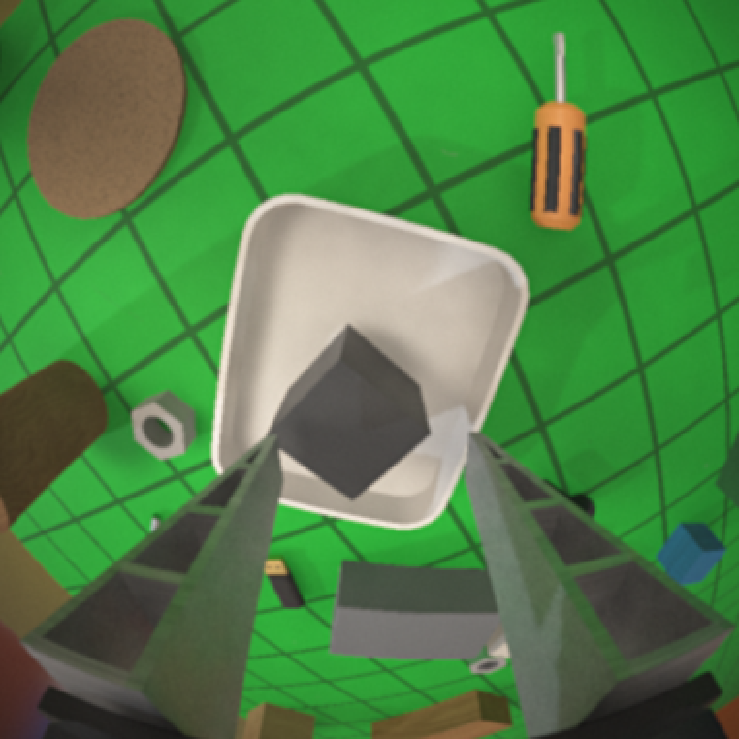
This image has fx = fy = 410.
the plug seen at (284, 582) camera range:
20.0 centimetres
the tray seen at (388, 303) camera range:
14.7 centimetres
depth at the coaster seen at (107, 119):
11.8 centimetres
